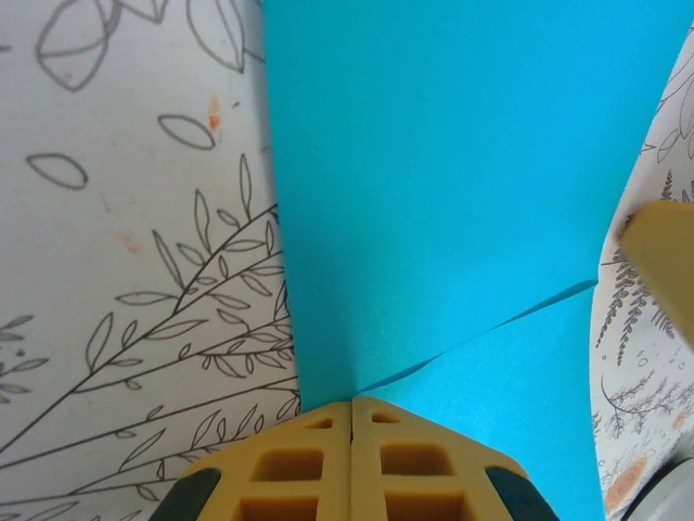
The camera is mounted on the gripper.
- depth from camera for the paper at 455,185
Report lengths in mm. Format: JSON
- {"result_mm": 84}
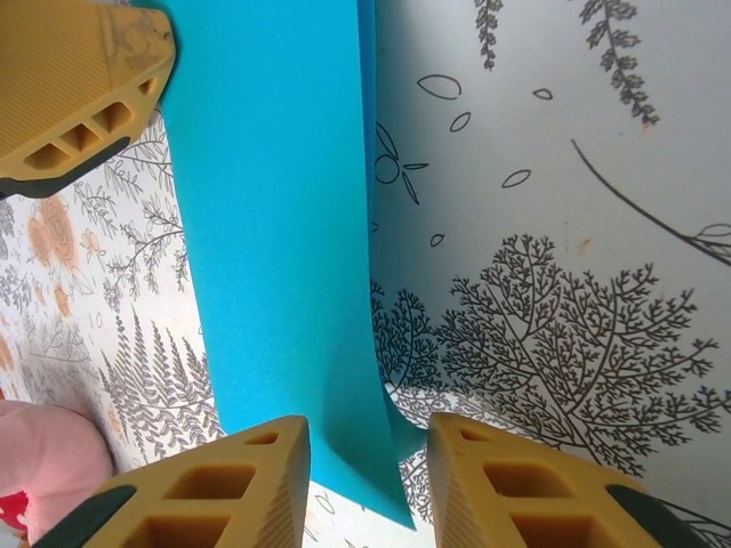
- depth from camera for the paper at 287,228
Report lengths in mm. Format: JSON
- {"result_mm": 116}
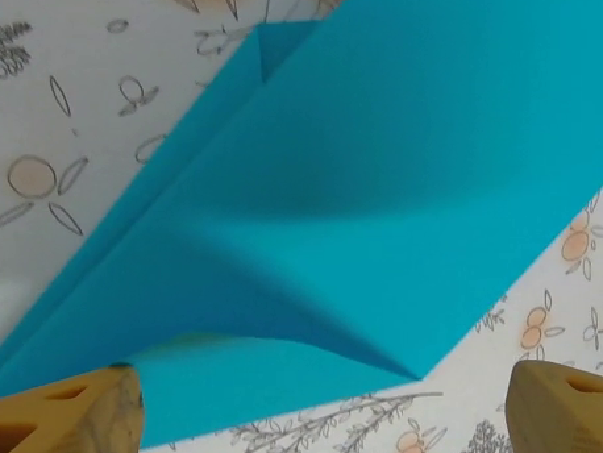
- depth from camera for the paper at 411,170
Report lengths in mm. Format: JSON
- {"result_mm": 136}
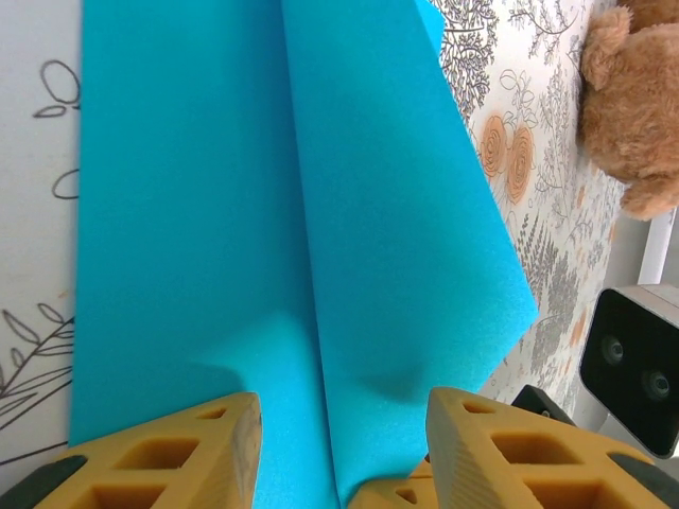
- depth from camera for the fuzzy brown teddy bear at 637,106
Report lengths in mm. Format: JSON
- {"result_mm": 253}
